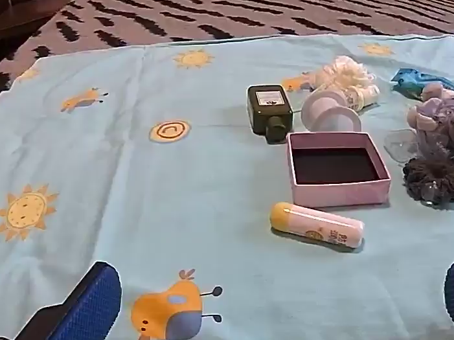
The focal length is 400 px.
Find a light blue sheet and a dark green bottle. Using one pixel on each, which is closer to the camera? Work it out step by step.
Light blue sheet: pixel (91, 189), depth ≈ 32.2 cm
Dark green bottle: pixel (267, 111), depth ≈ 39.8 cm
Comparison: 32.2 < 39.8
Closer to the camera: light blue sheet
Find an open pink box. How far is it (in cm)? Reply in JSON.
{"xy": [337, 168], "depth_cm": 34.1}
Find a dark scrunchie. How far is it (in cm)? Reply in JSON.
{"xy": [441, 176], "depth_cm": 31.6}
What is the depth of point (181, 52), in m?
0.604
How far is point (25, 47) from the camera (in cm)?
66.9
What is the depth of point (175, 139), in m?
0.387
